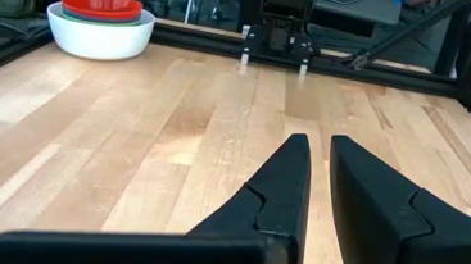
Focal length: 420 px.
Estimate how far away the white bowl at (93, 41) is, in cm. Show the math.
True span ≈ 14.4 cm
Edge pixels: (50, 28), (149, 37)
Apparent span = √((149 − 50)² + (37 − 28)²) = 99 px
Distance = focal length × true span / apparent span = 420 × 14.4 / 99 = 61.1 cm
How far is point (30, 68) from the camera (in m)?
0.558
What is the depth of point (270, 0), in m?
0.723
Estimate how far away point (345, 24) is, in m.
1.133
